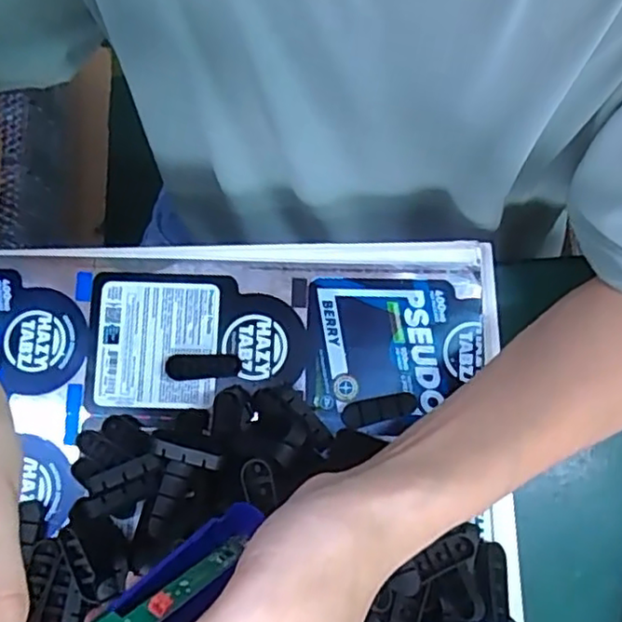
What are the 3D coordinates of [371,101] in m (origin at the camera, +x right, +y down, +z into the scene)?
(0.034, -0.118, 0.361)

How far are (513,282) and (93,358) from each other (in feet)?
0.946

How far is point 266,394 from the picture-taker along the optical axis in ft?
1.326

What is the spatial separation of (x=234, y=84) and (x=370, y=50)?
0.087 metres

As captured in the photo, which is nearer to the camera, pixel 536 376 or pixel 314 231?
pixel 536 376

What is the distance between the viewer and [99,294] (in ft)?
1.415

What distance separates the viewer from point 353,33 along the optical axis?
315 mm

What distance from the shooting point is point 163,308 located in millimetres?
430

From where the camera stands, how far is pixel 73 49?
0.391 m

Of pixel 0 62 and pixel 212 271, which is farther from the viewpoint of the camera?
pixel 212 271

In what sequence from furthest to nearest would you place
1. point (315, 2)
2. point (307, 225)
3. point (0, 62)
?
point (307, 225)
point (0, 62)
point (315, 2)

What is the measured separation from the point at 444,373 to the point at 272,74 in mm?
214

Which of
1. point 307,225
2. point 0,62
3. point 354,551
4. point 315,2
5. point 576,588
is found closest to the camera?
point 354,551

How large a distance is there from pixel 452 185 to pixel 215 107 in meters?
0.159

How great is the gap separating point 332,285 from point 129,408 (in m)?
0.157

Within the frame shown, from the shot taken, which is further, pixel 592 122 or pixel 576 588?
pixel 576 588

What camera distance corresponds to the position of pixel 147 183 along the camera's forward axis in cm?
99.9

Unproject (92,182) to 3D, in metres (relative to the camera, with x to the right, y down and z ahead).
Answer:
(-0.339, -0.200, 0.993)

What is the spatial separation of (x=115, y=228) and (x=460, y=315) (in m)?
0.703

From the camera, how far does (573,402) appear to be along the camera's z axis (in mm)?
299

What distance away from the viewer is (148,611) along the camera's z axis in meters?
0.237

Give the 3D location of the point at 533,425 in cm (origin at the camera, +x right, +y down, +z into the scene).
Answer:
(10.0, 5.1, 28.8)

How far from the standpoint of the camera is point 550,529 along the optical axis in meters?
0.412
